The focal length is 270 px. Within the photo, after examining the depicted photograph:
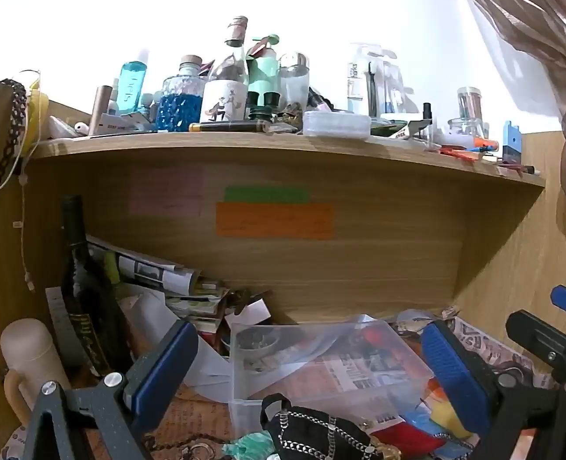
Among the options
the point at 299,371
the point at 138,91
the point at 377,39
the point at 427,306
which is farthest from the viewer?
the point at 427,306

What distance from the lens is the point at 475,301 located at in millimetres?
448

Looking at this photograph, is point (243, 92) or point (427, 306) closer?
point (243, 92)

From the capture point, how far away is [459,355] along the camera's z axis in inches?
2.80

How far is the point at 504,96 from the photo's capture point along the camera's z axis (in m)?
0.376

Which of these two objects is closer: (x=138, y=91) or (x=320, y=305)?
(x=138, y=91)

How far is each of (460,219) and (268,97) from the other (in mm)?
468

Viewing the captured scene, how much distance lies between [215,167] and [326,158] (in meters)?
0.225

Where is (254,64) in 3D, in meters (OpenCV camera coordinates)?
(-0.050, -0.259, 0.362)

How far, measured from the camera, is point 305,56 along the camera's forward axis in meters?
0.334

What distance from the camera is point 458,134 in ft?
1.006

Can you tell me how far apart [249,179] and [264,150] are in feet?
0.649

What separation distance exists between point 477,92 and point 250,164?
0.477 metres

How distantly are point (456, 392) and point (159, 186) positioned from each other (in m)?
0.494

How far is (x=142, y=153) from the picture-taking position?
11.49 inches

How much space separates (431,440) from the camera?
0.204 meters

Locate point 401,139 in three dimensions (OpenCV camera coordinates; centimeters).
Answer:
(12.7, -10.2, 26.4)

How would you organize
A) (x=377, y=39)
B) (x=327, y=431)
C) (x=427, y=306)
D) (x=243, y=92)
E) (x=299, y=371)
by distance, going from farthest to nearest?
(x=427, y=306) > (x=377, y=39) > (x=299, y=371) > (x=243, y=92) > (x=327, y=431)

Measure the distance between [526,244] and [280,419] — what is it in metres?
0.465

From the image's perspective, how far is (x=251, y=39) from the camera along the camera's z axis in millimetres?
372

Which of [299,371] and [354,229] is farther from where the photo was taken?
[354,229]

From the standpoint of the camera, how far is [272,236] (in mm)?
480

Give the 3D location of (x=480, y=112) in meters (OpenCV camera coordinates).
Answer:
(0.386, -0.246, 0.394)
